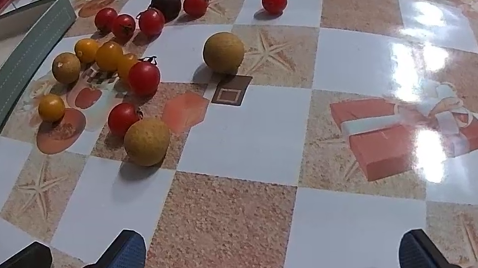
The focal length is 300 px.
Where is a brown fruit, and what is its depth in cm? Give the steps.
Pixel: (146, 141)
Edges: (146, 118), (146, 166)
Span in the image = 166 - 118 = 48 px
Real span ~ 2.5 cm
Depth = focal length * real span / span in the image = 300 * 2.5 / 48 = 15.6 cm
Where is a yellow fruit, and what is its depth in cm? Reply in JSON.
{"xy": [67, 68], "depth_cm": 18.8}
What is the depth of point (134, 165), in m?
0.159
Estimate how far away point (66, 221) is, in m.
0.142
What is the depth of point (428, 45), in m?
0.190
